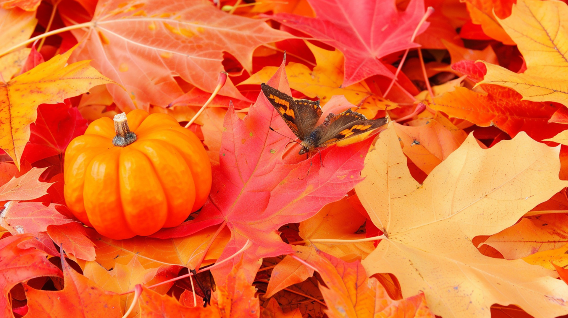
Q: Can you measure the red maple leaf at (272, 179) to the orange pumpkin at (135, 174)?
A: 6.8 cm
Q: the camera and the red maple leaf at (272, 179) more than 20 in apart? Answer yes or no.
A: no
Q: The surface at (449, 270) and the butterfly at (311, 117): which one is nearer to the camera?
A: the surface at (449, 270)
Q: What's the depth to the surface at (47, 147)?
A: 28.8 cm
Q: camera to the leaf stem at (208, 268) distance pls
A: 22.6 cm
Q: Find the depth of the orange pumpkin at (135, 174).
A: 23.6 cm
